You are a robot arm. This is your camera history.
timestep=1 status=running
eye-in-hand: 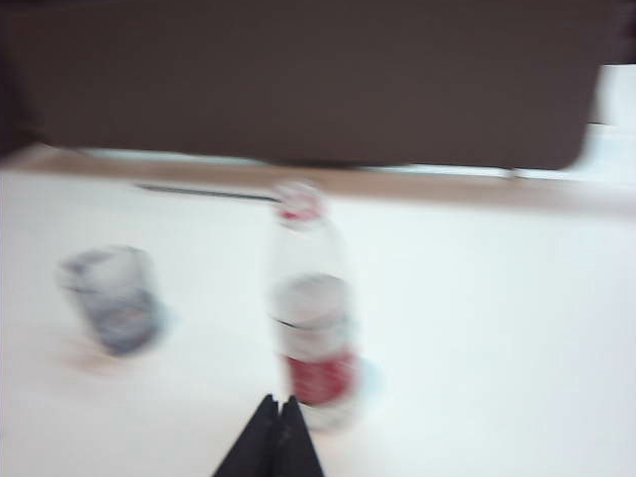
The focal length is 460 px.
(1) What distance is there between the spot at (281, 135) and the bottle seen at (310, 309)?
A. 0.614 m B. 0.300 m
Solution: A.
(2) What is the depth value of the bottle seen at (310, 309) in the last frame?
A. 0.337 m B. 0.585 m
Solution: A.
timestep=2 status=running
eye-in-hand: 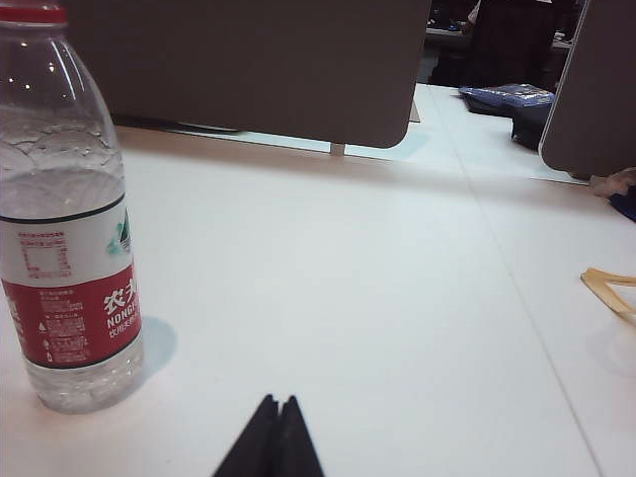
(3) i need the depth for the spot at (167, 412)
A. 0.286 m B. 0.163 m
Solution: A.
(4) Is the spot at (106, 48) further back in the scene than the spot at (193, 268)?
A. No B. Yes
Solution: B.
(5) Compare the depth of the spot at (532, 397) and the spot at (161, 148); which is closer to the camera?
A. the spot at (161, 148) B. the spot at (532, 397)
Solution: B.
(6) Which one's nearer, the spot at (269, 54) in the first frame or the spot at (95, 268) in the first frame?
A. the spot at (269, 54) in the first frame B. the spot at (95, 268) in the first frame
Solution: B.
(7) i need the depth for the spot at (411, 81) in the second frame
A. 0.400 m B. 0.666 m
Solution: B.
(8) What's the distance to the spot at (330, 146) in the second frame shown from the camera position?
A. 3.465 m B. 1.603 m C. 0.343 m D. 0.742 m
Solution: D.
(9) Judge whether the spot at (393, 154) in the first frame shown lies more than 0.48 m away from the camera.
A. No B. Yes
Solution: B.
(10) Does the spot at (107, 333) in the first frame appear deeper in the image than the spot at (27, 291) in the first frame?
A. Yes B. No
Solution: B.
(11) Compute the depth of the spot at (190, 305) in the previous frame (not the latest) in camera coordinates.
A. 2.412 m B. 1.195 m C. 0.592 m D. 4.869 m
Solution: C.
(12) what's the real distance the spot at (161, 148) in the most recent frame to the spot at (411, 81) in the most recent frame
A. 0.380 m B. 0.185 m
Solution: A.
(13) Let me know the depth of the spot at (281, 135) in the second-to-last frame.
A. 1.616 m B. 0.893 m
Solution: B.
